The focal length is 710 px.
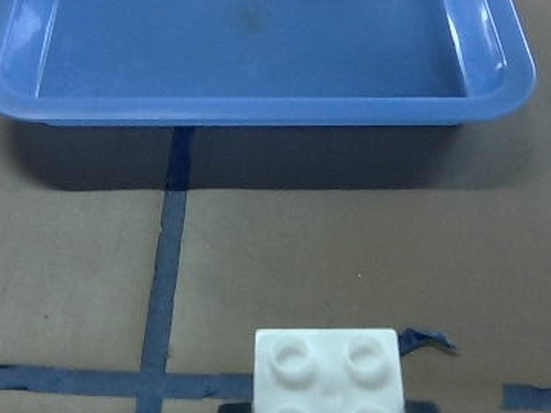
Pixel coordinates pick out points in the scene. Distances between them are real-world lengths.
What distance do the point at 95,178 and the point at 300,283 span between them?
0.11 meters

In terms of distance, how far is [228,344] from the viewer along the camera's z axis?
0.28 metres

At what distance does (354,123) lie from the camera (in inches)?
12.41

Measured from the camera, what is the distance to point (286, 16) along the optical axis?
1.302 feet

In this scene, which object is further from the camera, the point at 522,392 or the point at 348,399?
the point at 522,392

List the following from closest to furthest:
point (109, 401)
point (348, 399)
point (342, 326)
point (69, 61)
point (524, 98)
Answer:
point (348, 399), point (109, 401), point (342, 326), point (524, 98), point (69, 61)

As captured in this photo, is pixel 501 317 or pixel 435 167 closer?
pixel 501 317

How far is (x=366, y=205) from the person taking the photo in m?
0.32

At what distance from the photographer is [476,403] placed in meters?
0.27

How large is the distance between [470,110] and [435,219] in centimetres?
5.1

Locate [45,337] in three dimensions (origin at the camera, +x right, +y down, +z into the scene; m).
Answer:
(-0.091, 0.052, 0.283)

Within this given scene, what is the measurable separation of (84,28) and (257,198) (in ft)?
0.48

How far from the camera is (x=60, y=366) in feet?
0.91

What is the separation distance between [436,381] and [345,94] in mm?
154

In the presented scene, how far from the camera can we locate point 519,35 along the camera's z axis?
1.140ft

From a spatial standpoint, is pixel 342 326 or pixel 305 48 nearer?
pixel 342 326

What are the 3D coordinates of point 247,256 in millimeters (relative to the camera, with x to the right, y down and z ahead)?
(-12, 21, 307)

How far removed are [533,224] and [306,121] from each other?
0.11 metres

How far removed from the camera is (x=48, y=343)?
28.1 centimetres

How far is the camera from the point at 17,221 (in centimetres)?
31.4

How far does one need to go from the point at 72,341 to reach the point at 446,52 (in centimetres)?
24.2

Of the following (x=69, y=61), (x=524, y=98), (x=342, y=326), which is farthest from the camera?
(x=69, y=61)

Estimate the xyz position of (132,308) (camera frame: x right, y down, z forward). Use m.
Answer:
(-0.058, 0.041, 0.291)
